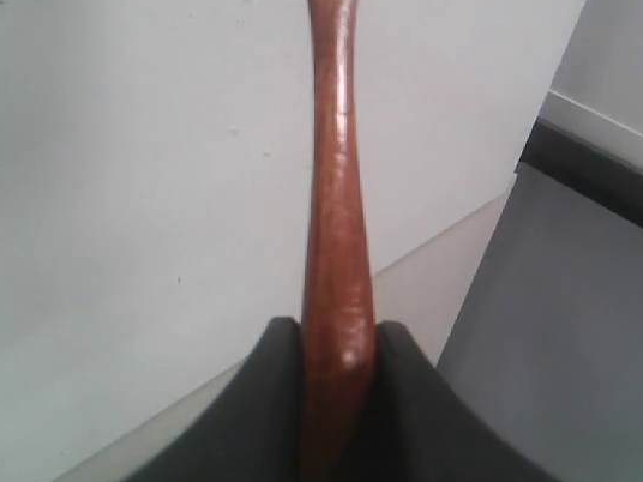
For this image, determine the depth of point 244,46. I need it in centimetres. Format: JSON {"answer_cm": 30.2}
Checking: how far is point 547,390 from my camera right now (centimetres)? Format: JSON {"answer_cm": 109.0}
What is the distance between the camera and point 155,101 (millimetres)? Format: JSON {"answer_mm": 281}
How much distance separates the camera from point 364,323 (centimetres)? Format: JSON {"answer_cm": 10.1}
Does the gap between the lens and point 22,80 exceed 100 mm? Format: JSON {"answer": true}
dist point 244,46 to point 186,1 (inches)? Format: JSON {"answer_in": 1.7}
